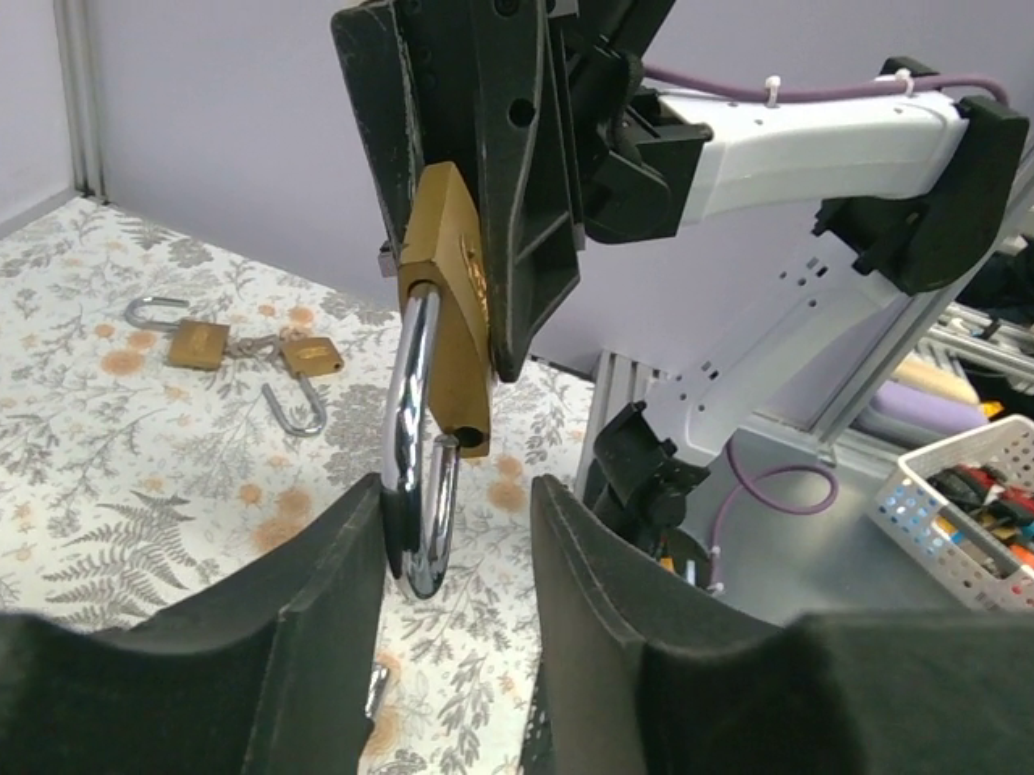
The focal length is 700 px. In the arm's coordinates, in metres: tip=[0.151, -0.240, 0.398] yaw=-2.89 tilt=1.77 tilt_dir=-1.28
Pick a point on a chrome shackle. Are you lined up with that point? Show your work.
Chrome shackle: at (416, 452)
Spot straight below the gripper: (458, 488)
Gap right in the picture ≈ -0.011 m
Gap up in the picture ≈ -0.003 m
Picture right, in the arm's axes = (cos(yaw), sin(yaw)) = (cos(-2.89), sin(-2.89)) = (-0.969, -0.249)
Picture up, in the arm's axes = (-sin(yaw), cos(yaw)) = (0.249, -0.969)
Move = gap right * picture right + gap up * picture up = -0.011 * (-0.969, -0.249) + (-0.003) * (0.249, -0.969) = (0.010, 0.006) m
Target = tip + move = (0.151, -0.240) + (0.010, 0.006) = (0.161, -0.234) m
Distance to move = sqrt(0.010^2 + 0.006^2) = 0.012 m
Lined up (within 0.02 m)? 0.012 < 0.02, so yes
